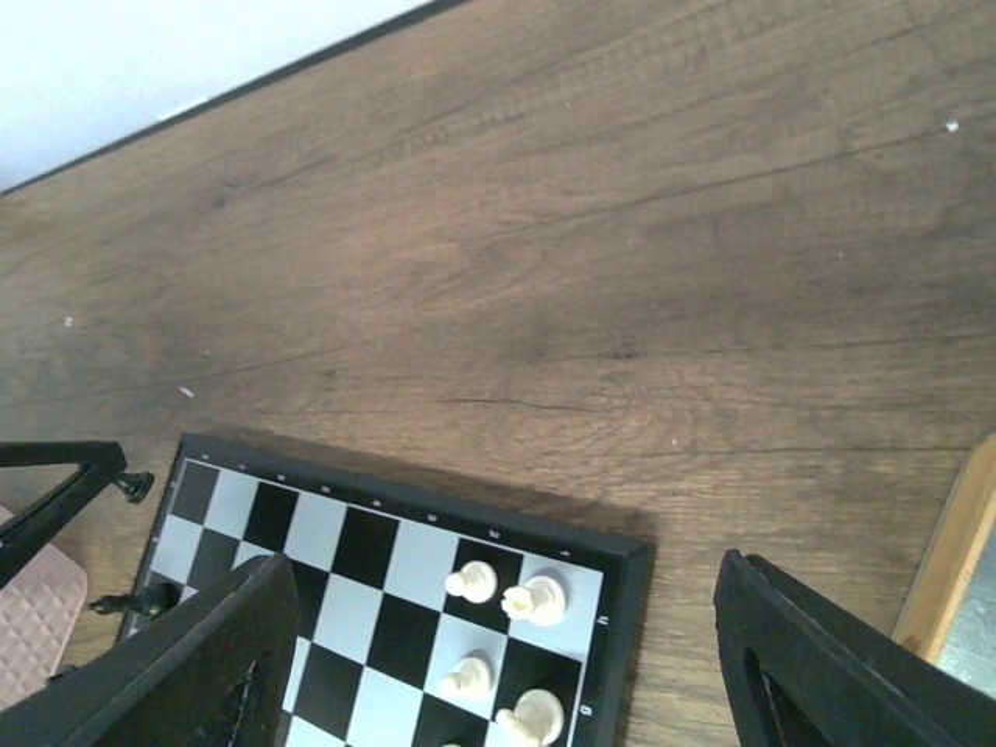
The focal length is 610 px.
1. State the lateral offset of the board located at (371,545) with respect to the gripper tips. Measure in metres. No need to be exact.
0.06 meters to the left
2. What is the projected distance from the fingertips to the board located at (371,545) along the approach direction (metres)? No need to be exact.
0.15 meters
